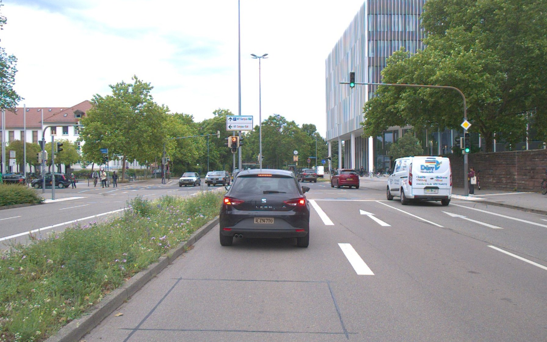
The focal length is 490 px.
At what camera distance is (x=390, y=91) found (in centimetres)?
3370

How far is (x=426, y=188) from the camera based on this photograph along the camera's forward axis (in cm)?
1975

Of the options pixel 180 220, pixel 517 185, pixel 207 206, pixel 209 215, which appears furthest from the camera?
pixel 517 185

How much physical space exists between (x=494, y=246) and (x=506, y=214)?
25.3ft

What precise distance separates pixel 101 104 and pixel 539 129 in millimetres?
47924

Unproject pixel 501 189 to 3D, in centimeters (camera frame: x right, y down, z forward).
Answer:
(1410, 106, 3054)

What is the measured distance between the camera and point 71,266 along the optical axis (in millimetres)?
6108

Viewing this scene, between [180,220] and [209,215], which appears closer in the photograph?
[180,220]

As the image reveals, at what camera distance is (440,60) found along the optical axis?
3102 cm

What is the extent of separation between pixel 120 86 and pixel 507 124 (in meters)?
45.1

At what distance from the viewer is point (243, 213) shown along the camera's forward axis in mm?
8743

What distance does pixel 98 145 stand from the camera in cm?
5891

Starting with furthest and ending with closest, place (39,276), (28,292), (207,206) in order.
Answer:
1. (207,206)
2. (39,276)
3. (28,292)

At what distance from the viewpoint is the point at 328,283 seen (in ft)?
21.8

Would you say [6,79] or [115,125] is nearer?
[6,79]

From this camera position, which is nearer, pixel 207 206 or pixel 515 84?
pixel 207 206

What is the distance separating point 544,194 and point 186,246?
21610 millimetres

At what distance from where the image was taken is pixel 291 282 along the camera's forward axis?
6688 mm

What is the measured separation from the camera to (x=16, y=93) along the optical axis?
1573 inches

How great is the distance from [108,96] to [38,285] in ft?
200

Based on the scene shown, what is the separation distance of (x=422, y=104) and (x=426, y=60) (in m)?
3.28

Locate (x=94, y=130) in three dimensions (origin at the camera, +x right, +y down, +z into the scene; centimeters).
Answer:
(-2066, -448, 5685)

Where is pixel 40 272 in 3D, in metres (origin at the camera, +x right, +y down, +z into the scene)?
(-3.05, 1.26, 6.45)
